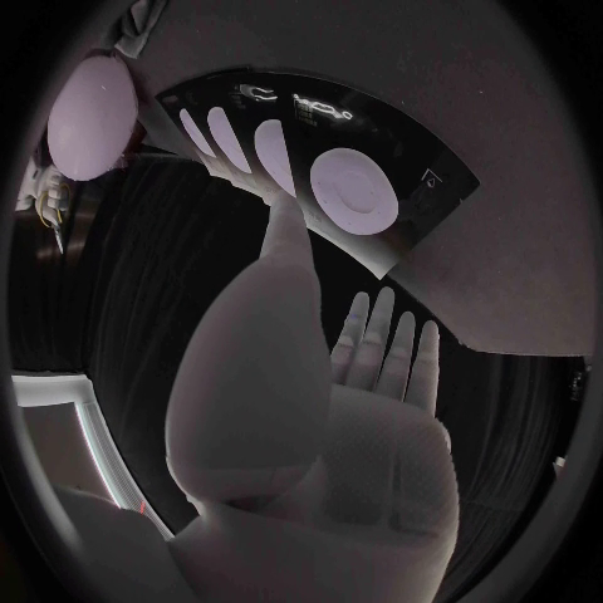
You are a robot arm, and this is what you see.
From where this photo was taken, how far away is the spot at pixel (172, 329)? Give it in cm. Number only.

62.5

Of the spot at pixel (331, 153) and the spot at pixel (224, 148), which lies nearer to the camera?

spot at pixel (331, 153)

farther from camera: the spot at pixel (222, 171) than the spot at pixel (300, 119)? Yes or no?

Yes

Which is nearer in depth, the spot at pixel (229, 160) or the spot at pixel (196, 199)?

spot at pixel (229, 160)

I'd like to know the distance between the spot at pixel (224, 148) and the spot at pixel (172, 329). Give it in cm. Number only.

70.4

